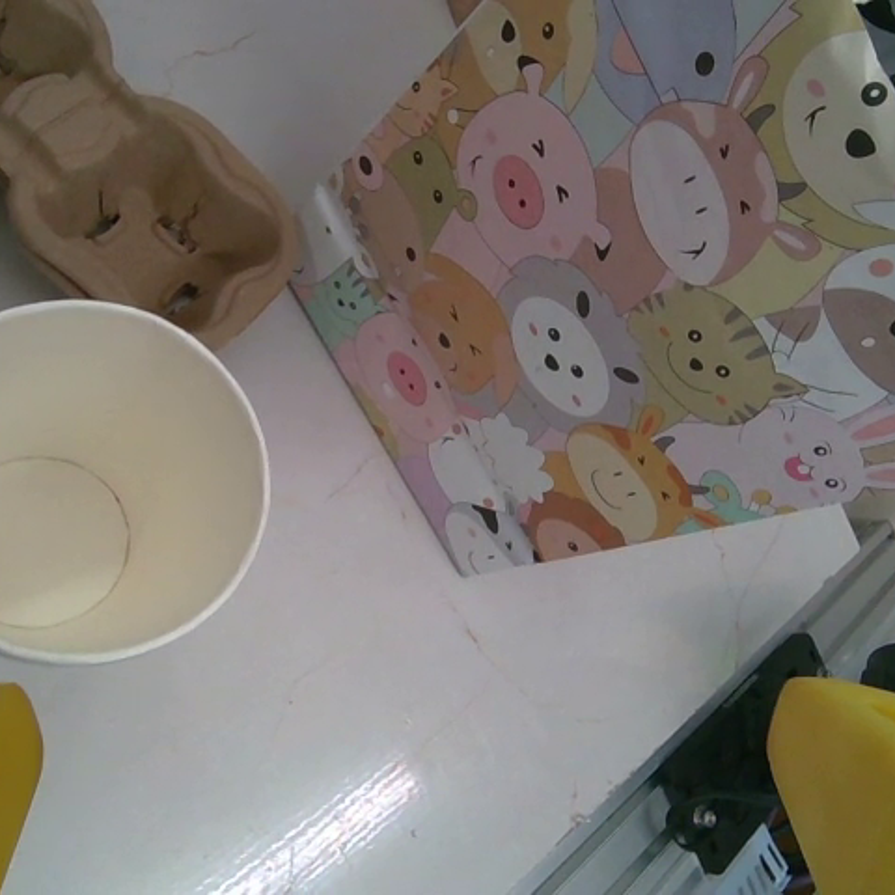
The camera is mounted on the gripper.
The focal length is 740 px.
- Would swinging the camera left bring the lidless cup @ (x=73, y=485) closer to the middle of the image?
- yes
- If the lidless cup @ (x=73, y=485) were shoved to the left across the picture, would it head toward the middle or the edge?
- the edge
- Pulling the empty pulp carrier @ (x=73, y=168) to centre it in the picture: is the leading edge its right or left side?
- right
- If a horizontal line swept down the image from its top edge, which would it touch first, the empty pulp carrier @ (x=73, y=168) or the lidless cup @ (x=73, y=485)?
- the empty pulp carrier
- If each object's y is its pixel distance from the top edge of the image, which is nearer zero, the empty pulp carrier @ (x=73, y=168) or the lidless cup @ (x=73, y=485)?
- the empty pulp carrier
